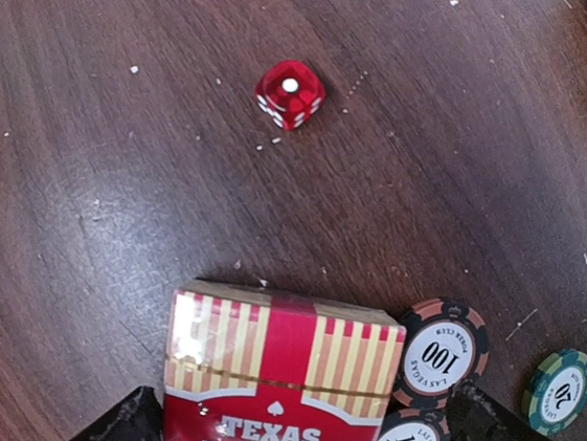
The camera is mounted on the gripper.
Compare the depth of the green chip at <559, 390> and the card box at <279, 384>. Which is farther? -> The more distant is the green chip.
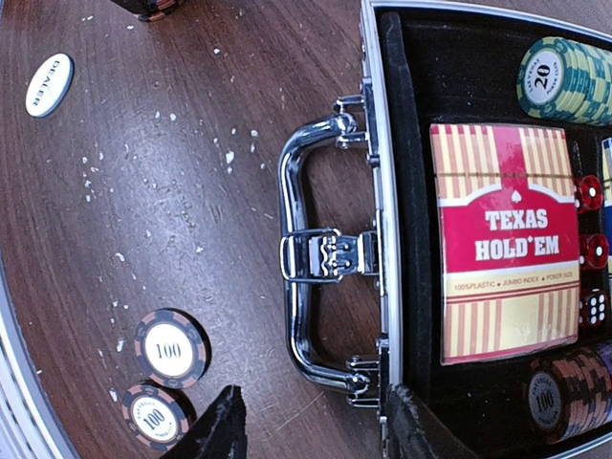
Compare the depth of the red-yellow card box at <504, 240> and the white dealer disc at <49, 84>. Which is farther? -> The more distant is the white dealer disc.
